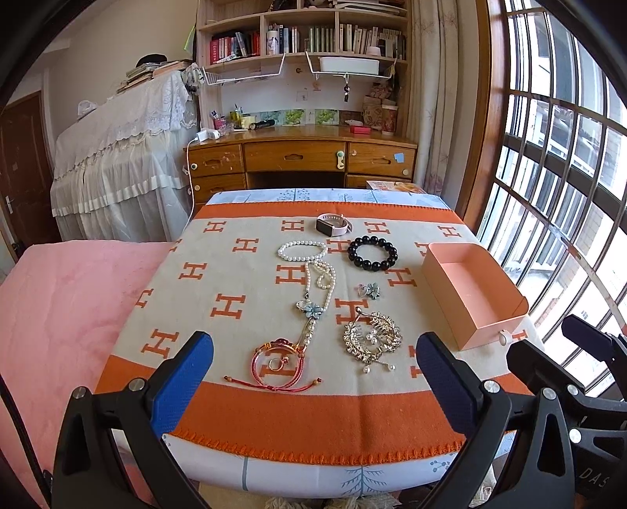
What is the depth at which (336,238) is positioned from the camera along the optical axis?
0.452 meters

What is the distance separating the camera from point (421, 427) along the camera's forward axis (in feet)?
0.625

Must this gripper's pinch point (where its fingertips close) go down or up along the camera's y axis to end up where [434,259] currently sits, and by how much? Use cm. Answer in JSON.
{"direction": "up", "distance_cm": 4.6}

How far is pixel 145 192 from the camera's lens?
1060 millimetres

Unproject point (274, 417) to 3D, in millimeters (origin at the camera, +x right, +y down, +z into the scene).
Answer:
(-39, 155, 209)

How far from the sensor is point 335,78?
1185 millimetres

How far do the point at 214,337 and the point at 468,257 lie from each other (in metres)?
0.439

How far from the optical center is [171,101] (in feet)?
3.059

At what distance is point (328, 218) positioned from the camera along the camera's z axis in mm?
498

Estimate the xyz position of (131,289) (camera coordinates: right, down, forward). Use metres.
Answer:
(-0.496, 0.065, 0.524)

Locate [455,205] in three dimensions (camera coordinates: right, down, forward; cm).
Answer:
(65.4, -27.7, 93.6)

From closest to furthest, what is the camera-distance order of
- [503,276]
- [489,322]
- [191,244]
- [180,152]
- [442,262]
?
[489,322] → [503,276] → [442,262] → [191,244] → [180,152]

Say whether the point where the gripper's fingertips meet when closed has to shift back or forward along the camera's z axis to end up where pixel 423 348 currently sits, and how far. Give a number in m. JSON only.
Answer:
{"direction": "back", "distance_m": 0.030}

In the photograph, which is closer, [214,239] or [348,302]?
[348,302]

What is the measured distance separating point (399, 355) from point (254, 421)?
0.594 ft

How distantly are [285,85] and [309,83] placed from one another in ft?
0.525

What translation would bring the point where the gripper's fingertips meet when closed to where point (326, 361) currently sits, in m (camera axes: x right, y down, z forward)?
(0.017, 0.074, 0.131)

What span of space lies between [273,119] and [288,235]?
1.321 meters

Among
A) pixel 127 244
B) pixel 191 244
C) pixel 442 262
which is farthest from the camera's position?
pixel 127 244

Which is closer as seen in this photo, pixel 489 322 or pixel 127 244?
pixel 489 322

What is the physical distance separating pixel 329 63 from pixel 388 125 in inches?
18.36

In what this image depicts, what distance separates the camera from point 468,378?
0.222 feet

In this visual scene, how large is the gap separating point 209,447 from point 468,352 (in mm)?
327

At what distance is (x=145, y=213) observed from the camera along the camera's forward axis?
115.4cm

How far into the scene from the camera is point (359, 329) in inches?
11.60

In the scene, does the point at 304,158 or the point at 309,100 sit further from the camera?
the point at 309,100

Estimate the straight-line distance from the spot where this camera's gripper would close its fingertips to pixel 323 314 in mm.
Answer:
189
